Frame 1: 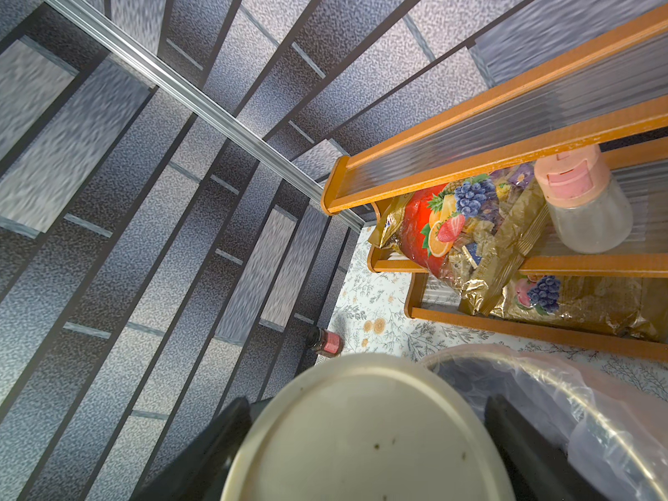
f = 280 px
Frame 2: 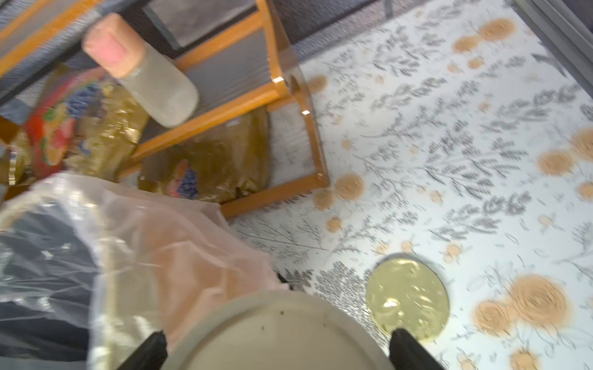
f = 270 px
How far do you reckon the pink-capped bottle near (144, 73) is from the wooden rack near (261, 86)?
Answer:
12.7cm
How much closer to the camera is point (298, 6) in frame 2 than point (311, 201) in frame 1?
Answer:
41.6cm
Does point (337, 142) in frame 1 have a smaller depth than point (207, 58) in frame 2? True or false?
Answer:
false
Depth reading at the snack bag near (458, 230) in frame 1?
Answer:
35.5cm
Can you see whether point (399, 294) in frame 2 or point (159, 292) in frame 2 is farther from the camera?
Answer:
point (399, 294) in frame 2
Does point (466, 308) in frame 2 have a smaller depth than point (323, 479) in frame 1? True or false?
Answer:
false
